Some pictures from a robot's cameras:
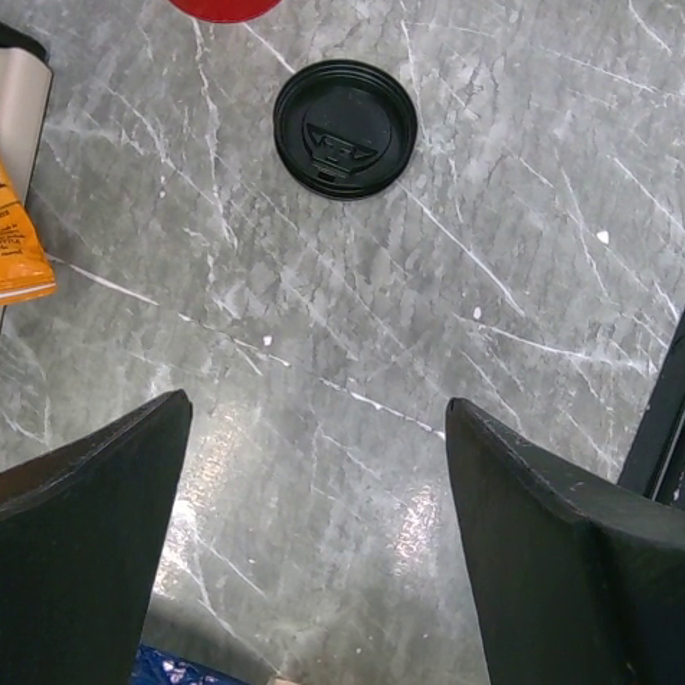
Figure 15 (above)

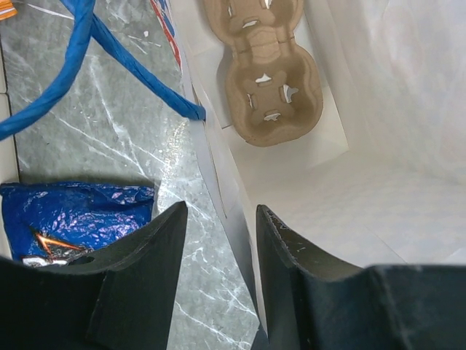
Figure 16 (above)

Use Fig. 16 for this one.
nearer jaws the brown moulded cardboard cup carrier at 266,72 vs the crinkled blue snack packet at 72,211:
the brown moulded cardboard cup carrier
